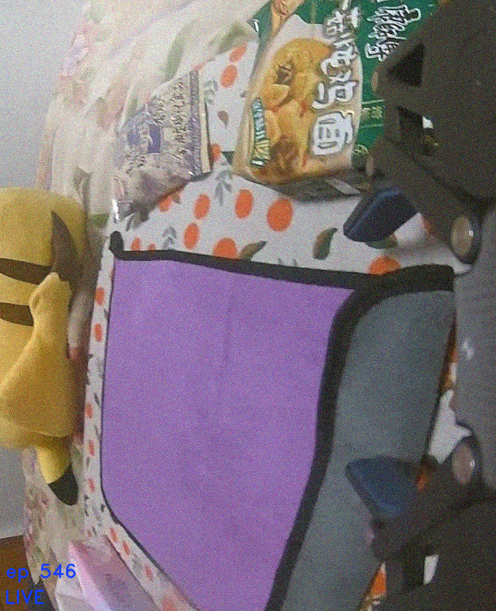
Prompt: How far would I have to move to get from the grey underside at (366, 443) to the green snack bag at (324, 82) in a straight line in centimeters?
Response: 17.0 cm

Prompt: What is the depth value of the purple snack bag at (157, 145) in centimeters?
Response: 29.7 cm

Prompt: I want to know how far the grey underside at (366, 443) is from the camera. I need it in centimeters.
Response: 16.0 cm

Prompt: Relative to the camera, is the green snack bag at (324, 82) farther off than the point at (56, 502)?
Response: no

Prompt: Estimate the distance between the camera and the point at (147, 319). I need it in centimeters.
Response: 32.9 cm

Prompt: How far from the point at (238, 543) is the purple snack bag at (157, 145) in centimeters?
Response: 31.2 cm

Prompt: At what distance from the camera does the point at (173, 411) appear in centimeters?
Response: 29.4 cm

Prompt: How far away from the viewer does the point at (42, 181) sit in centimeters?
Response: 69.3 cm

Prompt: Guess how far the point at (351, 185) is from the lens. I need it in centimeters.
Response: 17.7 cm

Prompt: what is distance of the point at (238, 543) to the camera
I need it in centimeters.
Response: 23.1 cm

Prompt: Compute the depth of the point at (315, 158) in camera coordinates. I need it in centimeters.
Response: 16.5 cm

